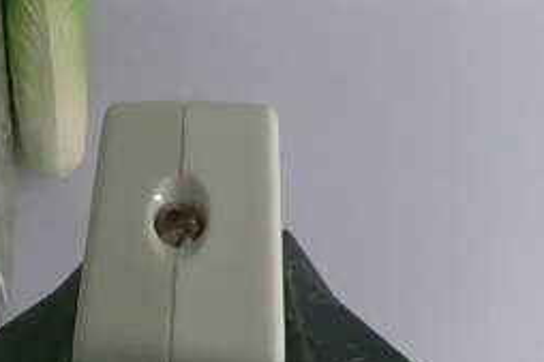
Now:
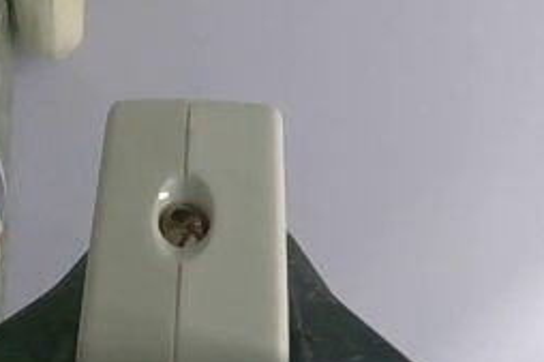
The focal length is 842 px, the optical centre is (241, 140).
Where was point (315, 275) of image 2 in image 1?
on the gripper
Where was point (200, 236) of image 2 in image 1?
moved
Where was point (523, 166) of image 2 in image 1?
[518, 276]
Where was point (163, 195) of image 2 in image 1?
moved
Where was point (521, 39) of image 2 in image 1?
[510, 152]
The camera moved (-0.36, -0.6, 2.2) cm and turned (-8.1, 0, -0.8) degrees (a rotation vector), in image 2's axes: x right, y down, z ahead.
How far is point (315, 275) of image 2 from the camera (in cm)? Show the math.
Same point in image 1: it moves with the camera, so can't triangulate
Estimated depth ≈ 11.9 cm
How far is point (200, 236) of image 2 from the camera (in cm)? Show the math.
Same point in image 1: it moved, so can't triangulate
Estimated depth ≈ 8.9 cm
